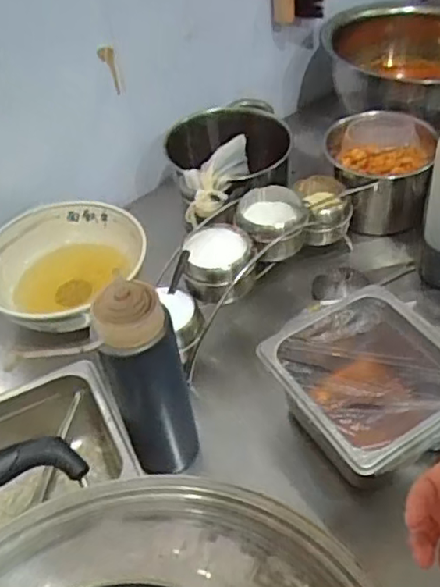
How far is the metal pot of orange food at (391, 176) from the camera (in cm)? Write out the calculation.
Opposite edges: (381, 110), (381, 236)
True size: about 17.8 cm
Size in the image = 236 - 110 = 126 px
Focal length: about 610 px
Depth = focal length * true size / size in the image = 610 * 17.8 / 126 = 86.2 cm
